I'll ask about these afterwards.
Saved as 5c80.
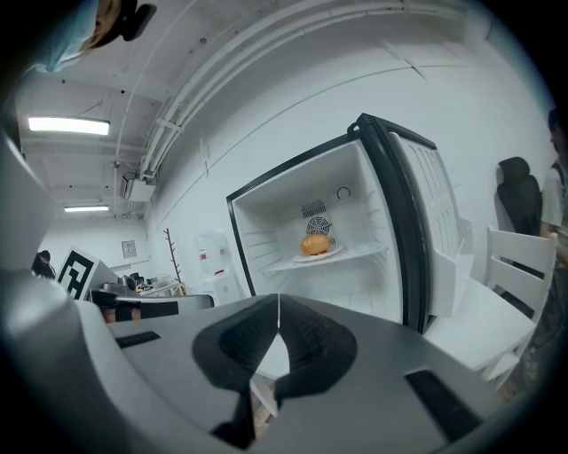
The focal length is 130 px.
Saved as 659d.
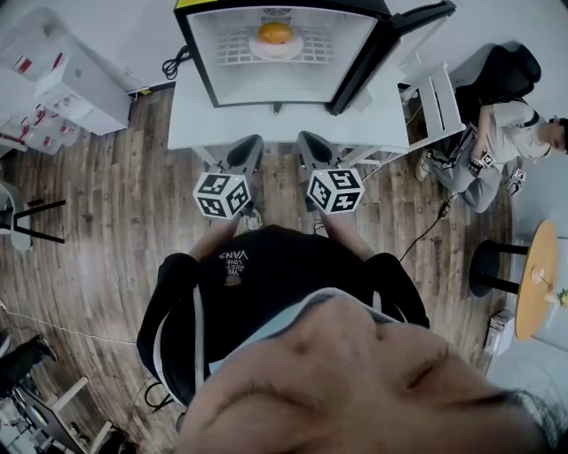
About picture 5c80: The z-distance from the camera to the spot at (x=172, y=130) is 118.0 cm.
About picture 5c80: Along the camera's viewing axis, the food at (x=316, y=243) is 37.5 cm out.
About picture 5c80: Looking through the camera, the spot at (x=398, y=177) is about 17.0 cm away.
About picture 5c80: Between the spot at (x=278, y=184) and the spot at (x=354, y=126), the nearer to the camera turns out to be the spot at (x=354, y=126).
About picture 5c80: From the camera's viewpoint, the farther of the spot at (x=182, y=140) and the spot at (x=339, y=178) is the spot at (x=182, y=140).
